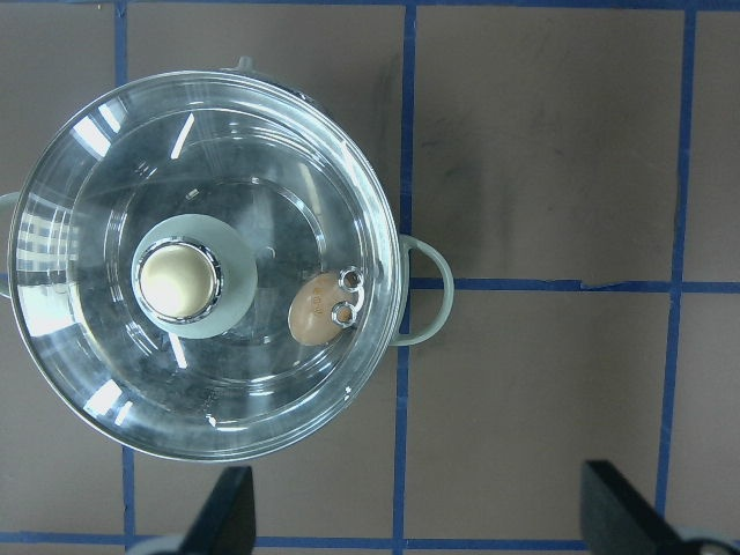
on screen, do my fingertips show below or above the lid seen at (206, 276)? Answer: Below.
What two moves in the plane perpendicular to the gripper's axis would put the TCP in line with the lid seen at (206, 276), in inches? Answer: Left: 3.8 in, then up: 1.9 in.
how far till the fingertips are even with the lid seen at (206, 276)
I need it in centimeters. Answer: Approx. 11.3 cm.
